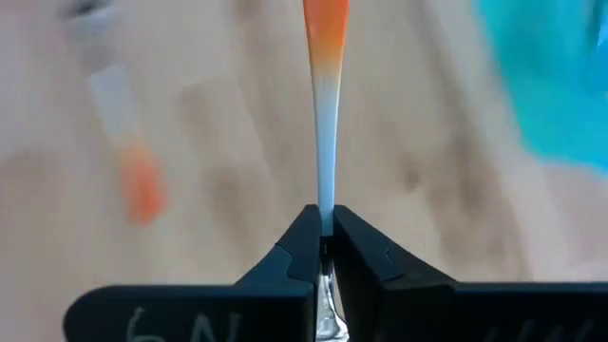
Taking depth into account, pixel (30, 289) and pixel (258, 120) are 18.0 centimetres apart.
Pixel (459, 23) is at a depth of 21.0 centimetres.
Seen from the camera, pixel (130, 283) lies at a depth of 19.9 centimetres.
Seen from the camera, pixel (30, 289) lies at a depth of 19.4 centimetres.
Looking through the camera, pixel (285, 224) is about 20.5 centimetres away.
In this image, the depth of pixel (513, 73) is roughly 21.1 centimetres.
